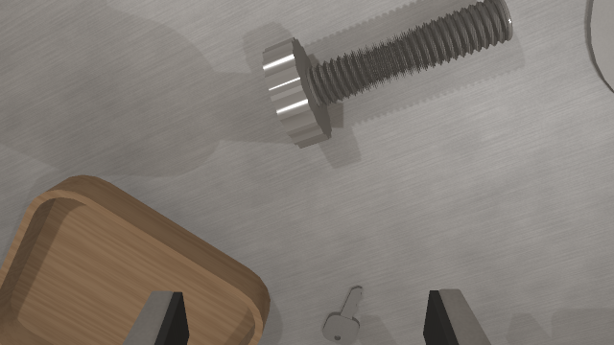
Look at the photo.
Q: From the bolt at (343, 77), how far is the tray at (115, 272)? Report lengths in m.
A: 0.191
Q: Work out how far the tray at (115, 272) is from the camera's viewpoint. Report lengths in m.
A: 0.283
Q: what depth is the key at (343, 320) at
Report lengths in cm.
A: 27.5
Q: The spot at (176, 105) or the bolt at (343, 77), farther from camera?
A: spot at (176, 105)
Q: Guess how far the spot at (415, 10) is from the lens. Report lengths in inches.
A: 8.3
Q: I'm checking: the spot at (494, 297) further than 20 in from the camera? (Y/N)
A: N
